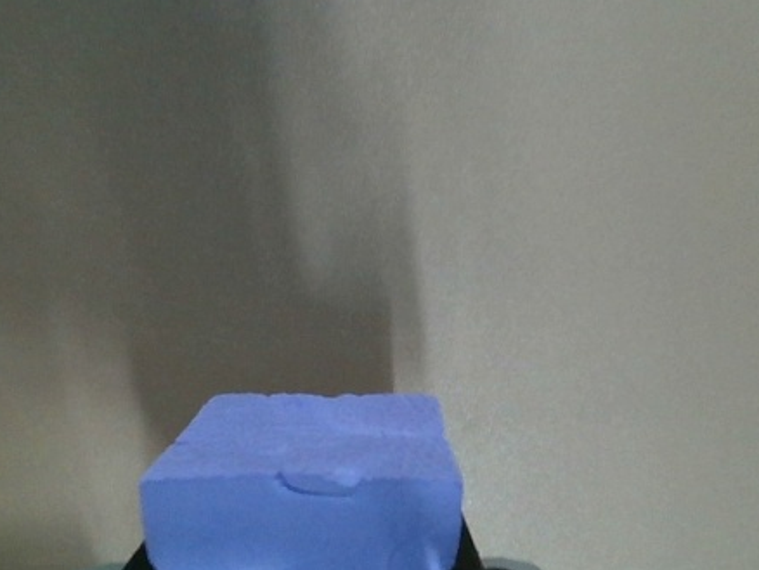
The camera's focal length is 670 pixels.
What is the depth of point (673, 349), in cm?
21.2
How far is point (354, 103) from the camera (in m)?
0.200
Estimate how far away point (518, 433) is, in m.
0.209
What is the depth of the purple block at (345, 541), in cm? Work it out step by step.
True size ≈ 5.4 cm
Opposite edges: (146, 541), (458, 541)
Apparent size = 458 − 146 = 312 px
Depth = focal length × true size ÷ apparent size = 670 × 5.4 ÷ 312 = 11.6 cm
